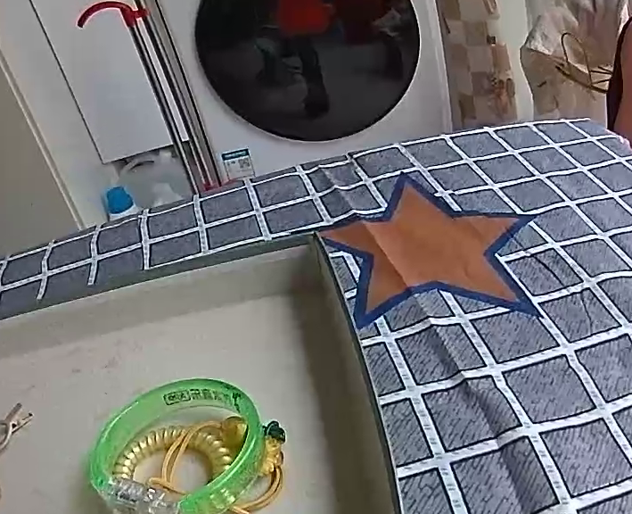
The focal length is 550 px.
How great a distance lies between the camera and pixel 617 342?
0.828 ft

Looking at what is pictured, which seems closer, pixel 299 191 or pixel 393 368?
pixel 393 368

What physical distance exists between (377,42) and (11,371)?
1100 mm

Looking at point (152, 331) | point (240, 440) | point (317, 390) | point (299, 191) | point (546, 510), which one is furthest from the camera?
point (299, 191)

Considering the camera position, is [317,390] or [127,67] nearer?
[317,390]

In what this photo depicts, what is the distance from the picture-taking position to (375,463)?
0.639ft

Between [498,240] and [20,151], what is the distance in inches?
35.23

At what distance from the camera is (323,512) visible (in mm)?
198

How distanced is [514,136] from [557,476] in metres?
0.316

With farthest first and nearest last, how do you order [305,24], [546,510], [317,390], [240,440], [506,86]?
[506,86] > [305,24] > [317,390] > [240,440] > [546,510]

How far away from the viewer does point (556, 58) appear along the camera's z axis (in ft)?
2.849

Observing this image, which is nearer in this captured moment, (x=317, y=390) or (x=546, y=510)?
(x=546, y=510)

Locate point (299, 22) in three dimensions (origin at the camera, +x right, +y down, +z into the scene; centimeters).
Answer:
(-0.6, -51.2, 112.9)

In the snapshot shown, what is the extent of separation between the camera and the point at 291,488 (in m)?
0.209

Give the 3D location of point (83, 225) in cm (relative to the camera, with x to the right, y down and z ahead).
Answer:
(-46.4, -7.5, 104.4)

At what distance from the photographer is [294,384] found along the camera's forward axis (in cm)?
25.7

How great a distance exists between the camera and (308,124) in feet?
4.139

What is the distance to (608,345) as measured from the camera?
0.252 metres

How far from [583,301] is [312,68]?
1019 mm

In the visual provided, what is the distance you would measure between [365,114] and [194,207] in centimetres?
92.6

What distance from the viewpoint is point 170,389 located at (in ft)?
0.779

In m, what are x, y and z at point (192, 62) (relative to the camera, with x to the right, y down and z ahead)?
(-0.246, -0.436, 1.144)

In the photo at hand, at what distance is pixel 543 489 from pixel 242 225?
0.268 metres
